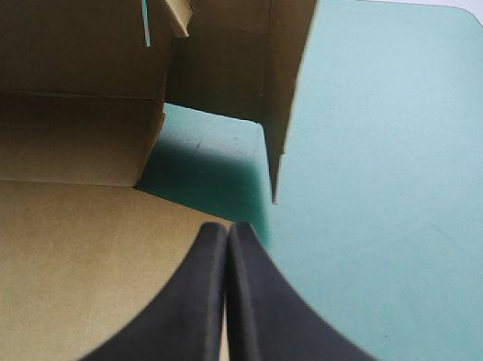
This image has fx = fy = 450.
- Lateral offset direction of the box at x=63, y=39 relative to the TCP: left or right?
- left
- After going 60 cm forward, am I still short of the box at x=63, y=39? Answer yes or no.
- no
